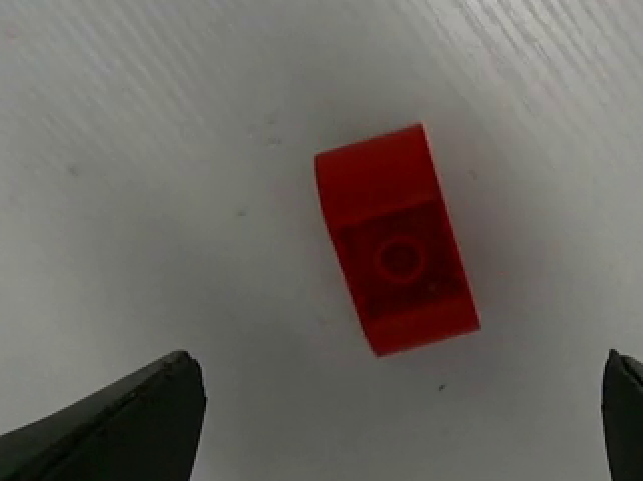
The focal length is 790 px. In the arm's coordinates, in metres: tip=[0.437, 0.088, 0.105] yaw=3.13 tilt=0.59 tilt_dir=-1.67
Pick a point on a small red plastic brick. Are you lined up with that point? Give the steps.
Small red plastic brick: pixel (378, 182)
Spot straight below the gripper: (396, 268)
Gap right in the image ~ -0.005 m
Gap up in the image ~ 0.023 m
Image right, in the arm's axes = (cos(yaw), sin(yaw)) = (cos(3.13), sin(3.13)) = (-1.000, 0.012)
Image up, in the arm's axes = (-sin(yaw), cos(yaw)) = (-0.012, -1.000)
Move = gap right * image right + gap up * image up = -0.005 * (-1.000, 0.012) + 0.023 * (-0.012, -1.000) = (0.005, -0.023) m
Target = tip + move = (0.437, 0.088) + (0.005, -0.023) = (0.442, 0.065) m
Length of the move = sqrt(0.005**2 + (-0.023)**2) = 0.024 m
Lined up (within 0.02 m)? 0.024 >= 0.02, so no
